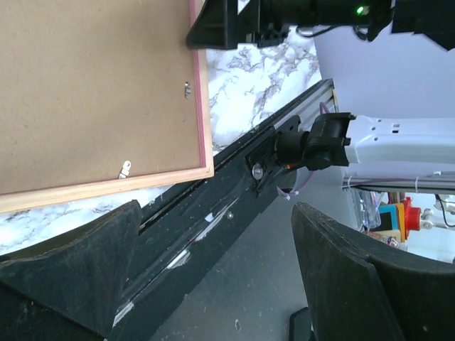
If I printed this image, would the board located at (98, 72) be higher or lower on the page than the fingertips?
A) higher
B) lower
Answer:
A
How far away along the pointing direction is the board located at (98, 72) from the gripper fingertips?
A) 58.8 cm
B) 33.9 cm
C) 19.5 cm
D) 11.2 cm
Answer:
C
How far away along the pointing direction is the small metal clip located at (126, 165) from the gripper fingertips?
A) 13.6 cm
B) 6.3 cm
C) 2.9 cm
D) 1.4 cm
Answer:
A
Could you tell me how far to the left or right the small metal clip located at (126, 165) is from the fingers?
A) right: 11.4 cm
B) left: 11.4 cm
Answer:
B
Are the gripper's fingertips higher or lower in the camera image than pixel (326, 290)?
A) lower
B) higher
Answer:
B
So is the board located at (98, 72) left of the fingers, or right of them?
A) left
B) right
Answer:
A
